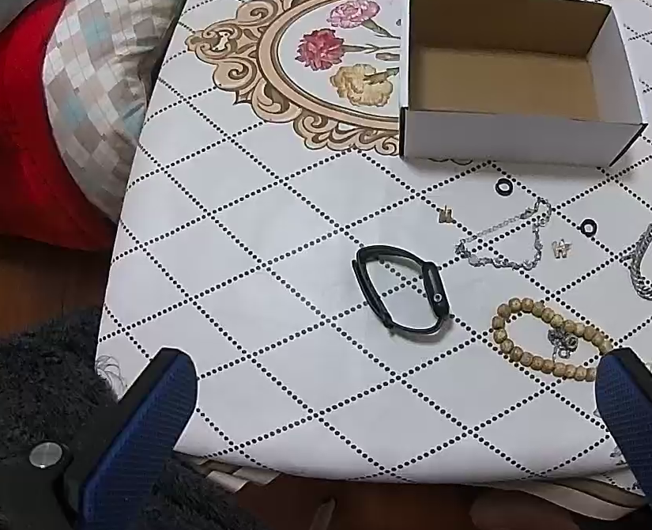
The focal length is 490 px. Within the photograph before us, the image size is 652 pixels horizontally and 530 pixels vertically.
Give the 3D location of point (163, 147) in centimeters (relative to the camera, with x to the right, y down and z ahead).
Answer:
(-14.2, -9.6, 39.2)

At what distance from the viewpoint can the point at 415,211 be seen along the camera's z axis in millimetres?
351

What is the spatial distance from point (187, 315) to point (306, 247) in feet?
0.340

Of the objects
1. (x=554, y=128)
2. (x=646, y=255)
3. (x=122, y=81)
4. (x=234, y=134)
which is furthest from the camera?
(x=122, y=81)

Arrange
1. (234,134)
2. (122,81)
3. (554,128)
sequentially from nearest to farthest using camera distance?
(554,128) < (234,134) < (122,81)

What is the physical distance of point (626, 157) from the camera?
0.339 m

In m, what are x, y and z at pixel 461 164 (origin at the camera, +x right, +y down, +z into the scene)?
(0.103, -0.076, 0.356)

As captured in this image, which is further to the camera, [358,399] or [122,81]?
[122,81]

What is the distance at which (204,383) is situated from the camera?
1.115 ft

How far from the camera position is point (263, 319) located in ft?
1.135

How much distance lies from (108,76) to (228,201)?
19.9 cm

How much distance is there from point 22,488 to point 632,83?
0.386 m

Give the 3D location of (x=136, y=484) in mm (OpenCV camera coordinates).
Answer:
(-38, 44, 84)

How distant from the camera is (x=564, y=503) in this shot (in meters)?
0.365

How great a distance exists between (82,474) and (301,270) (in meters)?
0.284

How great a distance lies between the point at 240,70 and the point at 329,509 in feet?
2.082

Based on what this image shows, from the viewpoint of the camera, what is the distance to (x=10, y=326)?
0.847 m

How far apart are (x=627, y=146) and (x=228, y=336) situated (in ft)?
1.075

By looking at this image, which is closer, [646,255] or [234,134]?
[646,255]

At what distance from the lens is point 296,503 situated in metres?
0.712

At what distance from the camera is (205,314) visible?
35.2 centimetres

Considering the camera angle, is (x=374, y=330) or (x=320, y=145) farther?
(x=320, y=145)

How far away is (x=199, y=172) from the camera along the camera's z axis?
0.382 meters
